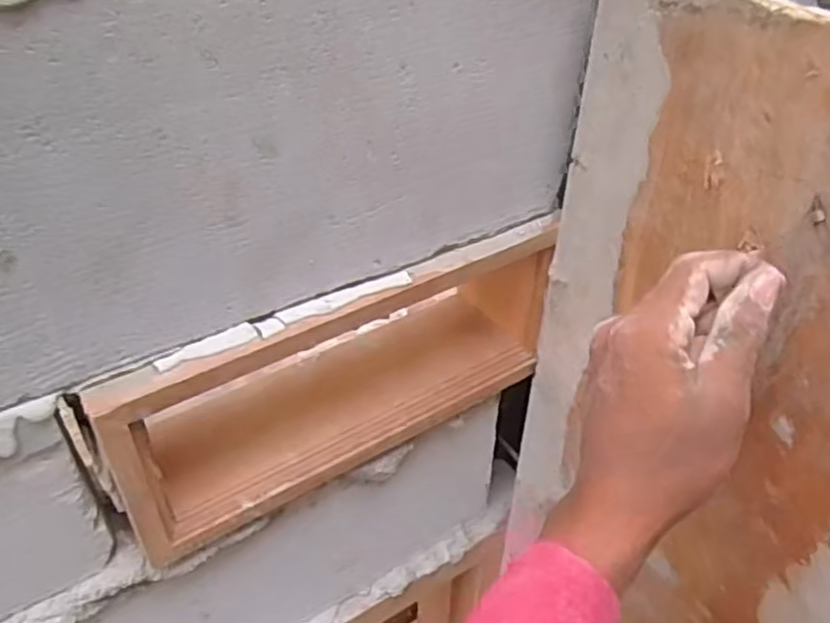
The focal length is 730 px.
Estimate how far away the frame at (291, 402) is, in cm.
53.7
